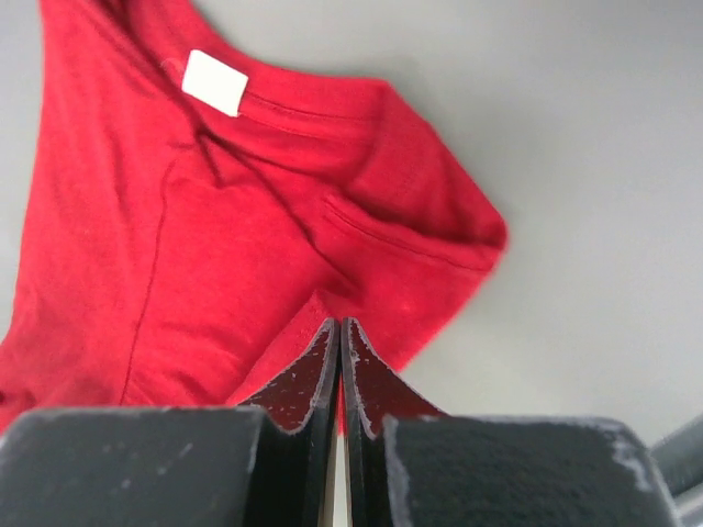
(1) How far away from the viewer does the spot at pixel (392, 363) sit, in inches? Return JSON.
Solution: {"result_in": 8.4}
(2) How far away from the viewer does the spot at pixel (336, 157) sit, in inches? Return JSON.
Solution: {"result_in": 7.6}
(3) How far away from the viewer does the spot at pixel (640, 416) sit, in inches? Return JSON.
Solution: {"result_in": 7.4}
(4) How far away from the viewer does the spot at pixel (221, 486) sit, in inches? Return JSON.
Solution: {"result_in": 1.2}
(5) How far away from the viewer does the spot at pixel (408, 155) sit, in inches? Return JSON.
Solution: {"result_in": 6.8}
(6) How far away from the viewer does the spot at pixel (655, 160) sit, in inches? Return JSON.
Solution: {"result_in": 6.2}
